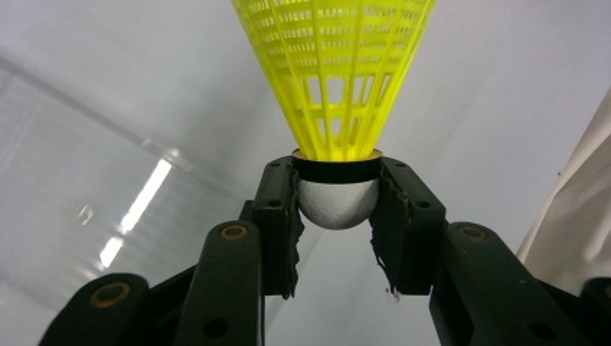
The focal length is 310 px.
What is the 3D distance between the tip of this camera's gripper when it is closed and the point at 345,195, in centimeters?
2.4

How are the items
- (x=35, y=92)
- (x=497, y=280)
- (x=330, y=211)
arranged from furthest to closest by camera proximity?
(x=35, y=92) → (x=330, y=211) → (x=497, y=280)

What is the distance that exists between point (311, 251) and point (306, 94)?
0.599 feet

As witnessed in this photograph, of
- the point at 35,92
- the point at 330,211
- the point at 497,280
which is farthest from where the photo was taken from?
the point at 35,92

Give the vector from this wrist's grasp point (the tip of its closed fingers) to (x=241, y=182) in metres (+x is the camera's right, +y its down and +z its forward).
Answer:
(-0.059, 0.000, 0.127)

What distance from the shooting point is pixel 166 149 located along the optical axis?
0.239m

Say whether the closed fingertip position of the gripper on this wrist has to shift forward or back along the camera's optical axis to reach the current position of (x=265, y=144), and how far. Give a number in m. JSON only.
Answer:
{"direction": "forward", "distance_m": 0.128}

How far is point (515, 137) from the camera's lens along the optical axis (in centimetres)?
24.7

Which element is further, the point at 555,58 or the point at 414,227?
the point at 555,58

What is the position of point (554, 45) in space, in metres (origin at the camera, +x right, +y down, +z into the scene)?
(0.199, -0.102, 0.248)

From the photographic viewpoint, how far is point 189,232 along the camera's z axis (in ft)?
0.785

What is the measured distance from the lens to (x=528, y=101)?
0.248 meters

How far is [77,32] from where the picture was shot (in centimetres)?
23.7

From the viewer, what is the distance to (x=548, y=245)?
0.824 feet

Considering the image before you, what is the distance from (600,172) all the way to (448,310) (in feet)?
0.909

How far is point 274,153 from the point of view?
0.794 ft

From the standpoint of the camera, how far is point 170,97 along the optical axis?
0.239 metres

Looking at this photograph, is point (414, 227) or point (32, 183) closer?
point (414, 227)

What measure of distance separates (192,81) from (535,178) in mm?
280

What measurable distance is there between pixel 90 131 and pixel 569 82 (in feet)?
1.241

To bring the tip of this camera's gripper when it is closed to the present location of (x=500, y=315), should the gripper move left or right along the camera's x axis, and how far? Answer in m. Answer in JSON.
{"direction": "right", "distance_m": 0.020}

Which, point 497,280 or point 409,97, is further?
point 409,97

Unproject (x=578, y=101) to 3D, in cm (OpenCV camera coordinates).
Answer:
(21.8, -5.7, 24.8)

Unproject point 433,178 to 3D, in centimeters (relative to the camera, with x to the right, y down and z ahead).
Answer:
(10.0, 0.4, 24.5)

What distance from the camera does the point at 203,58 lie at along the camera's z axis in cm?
24.0

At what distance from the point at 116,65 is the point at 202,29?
72 millimetres
